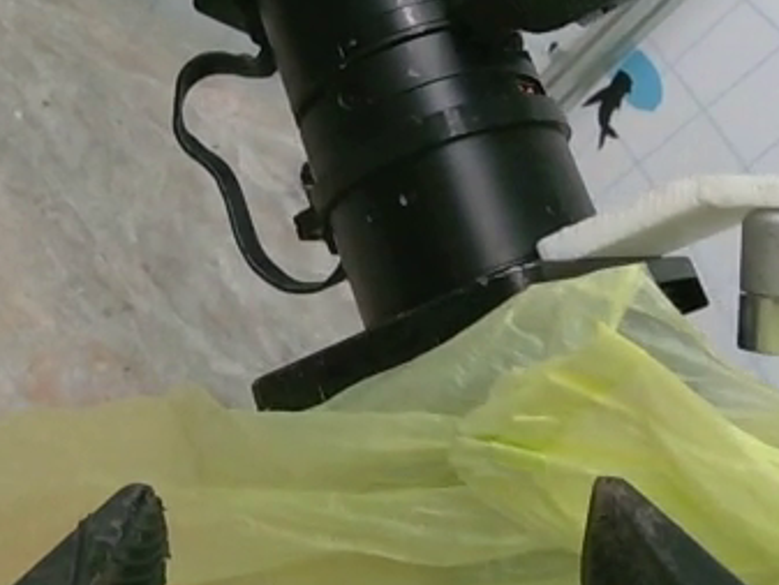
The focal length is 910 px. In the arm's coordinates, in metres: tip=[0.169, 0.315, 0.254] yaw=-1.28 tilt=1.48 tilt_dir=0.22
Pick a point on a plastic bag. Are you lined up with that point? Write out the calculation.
Plastic bag: at (375, 567)
Where the gripper would land, going straight down: below the image
Gap right in the image ≈ 0.030 m
Gap up in the image ≈ 0.030 m
Image right, in the arm's axes = (cos(yaw), sin(yaw)) = (cos(-1.28), sin(-1.28)) = (0.287, -0.958)
Image up, in the arm's axes = (-sin(yaw), cos(yaw)) = (0.958, 0.287)
Move = gap right · image right + gap up · image up = 0.030 · (0.287, -0.958) + 0.030 · (0.958, 0.287) = (0.037, -0.020) m
Goal = tip + move = (0.169, 0.315) + (0.037, -0.020) = (0.206, 0.295) m
Length of the move = √(0.037² + (-0.020)²) = 0.042 m
Lined up (within 0.02 m)? 0.042 ≥ 0.02, so no
